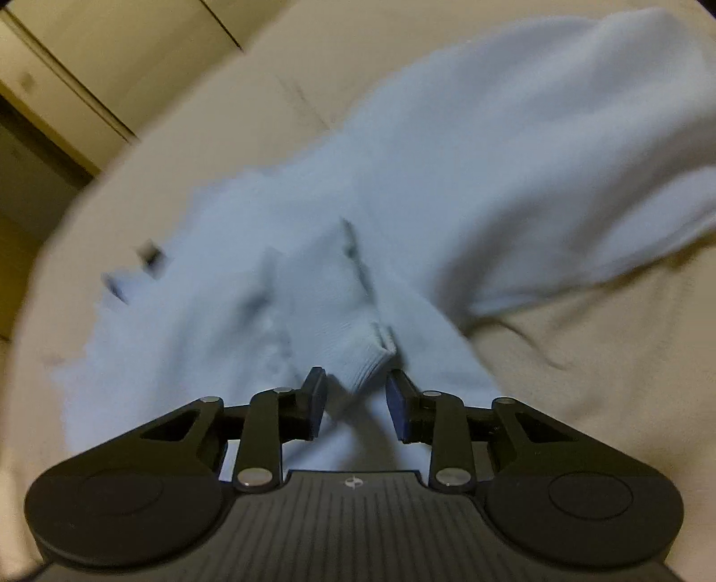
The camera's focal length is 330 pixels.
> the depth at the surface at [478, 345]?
13.7 cm
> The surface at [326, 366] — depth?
14.9 cm
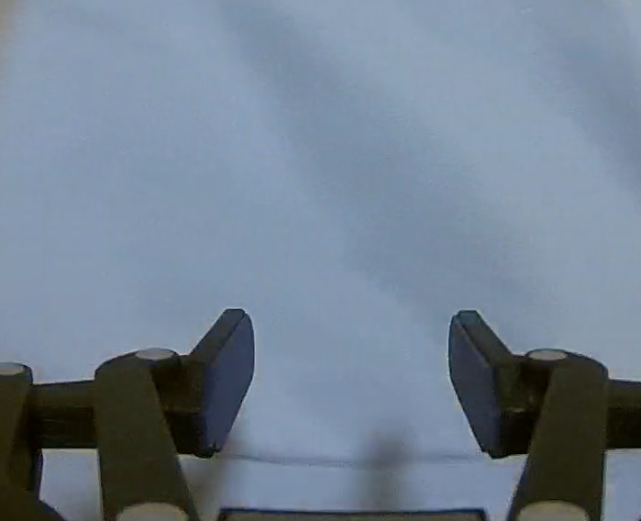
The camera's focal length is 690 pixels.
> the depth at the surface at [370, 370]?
22.5 cm
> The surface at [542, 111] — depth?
27.0 cm
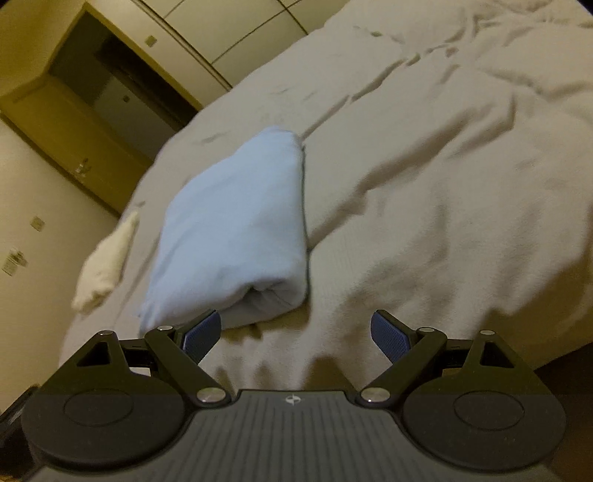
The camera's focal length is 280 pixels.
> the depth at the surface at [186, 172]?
65.8 cm
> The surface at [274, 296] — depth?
20.4 cm
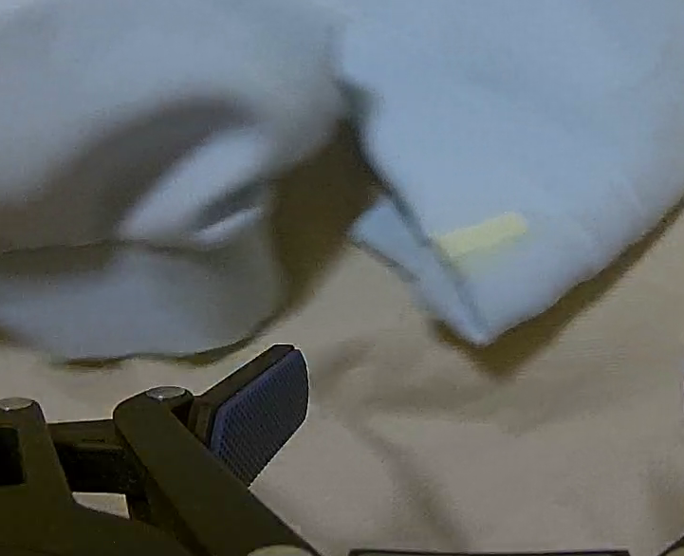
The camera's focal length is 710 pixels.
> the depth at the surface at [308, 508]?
28.3 cm
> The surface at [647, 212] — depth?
24.5 cm
